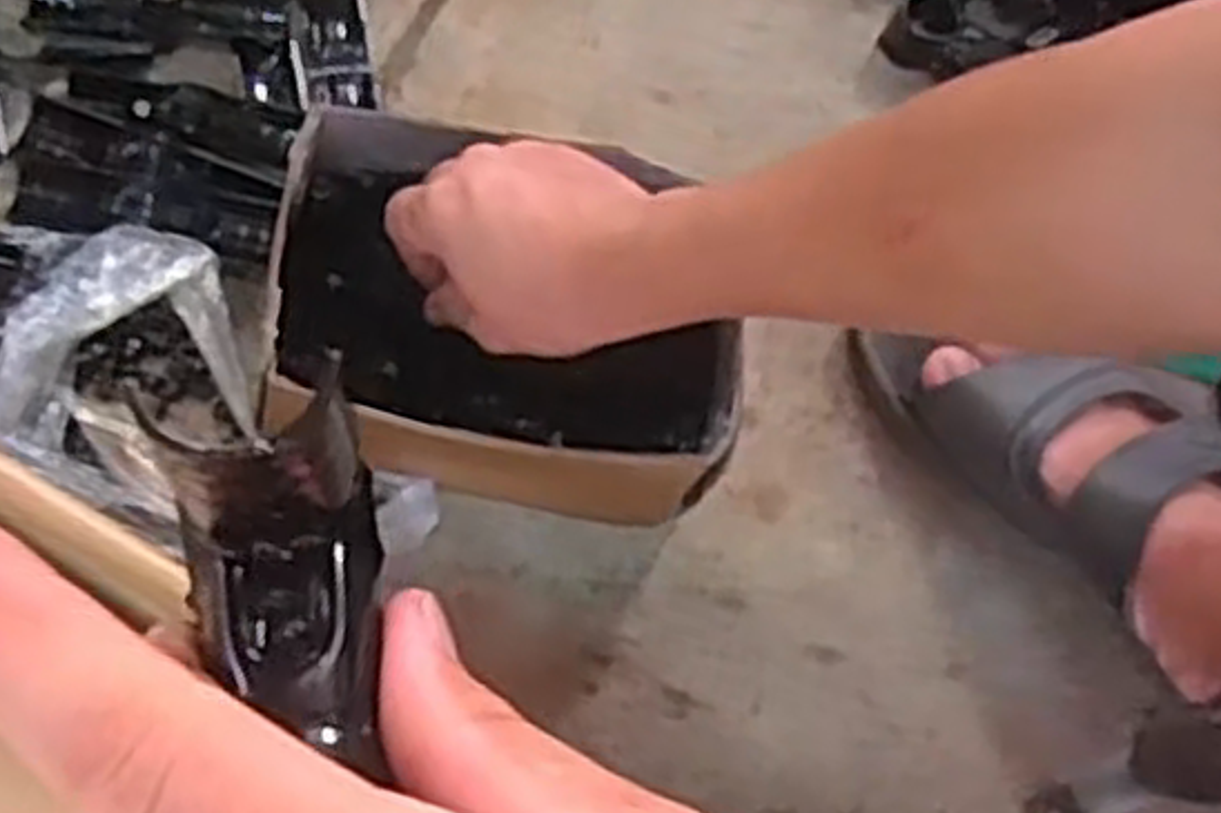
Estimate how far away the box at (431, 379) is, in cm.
68.5
